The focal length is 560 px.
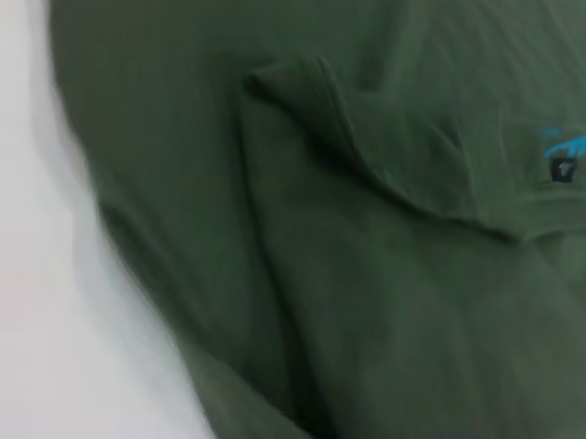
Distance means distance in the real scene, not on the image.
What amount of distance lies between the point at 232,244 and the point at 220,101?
6.3 centimetres

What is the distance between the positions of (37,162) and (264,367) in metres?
0.107

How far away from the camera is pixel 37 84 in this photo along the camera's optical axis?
0.206m

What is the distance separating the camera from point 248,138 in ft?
0.772

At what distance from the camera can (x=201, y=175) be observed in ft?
0.725

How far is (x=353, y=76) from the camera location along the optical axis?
280mm

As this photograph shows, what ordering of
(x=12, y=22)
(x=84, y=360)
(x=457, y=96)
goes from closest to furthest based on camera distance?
(x=84, y=360)
(x=12, y=22)
(x=457, y=96)

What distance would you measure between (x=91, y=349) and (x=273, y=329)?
2.59 inches

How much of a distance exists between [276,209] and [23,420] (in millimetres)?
114

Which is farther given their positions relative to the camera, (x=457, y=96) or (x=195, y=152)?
(x=457, y=96)

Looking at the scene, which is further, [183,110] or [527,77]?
[527,77]

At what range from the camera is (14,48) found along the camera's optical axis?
208 millimetres

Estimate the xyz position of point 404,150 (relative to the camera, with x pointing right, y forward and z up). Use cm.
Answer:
(5.4, 27.4, 3.3)

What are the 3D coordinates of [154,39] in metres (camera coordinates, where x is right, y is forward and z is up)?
(-0.057, 0.235, 0.074)

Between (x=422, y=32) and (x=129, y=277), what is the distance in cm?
22.5

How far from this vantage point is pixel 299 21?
10.97 inches

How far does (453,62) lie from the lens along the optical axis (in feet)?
1.077

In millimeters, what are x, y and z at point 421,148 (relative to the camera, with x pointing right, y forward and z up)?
(63, 279, 35)

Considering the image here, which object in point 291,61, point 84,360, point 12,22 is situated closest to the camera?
point 84,360

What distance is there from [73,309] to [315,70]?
0.470ft

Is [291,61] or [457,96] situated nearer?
[291,61]

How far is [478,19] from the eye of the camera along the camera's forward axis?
36.1 cm

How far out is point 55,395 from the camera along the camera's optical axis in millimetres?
165
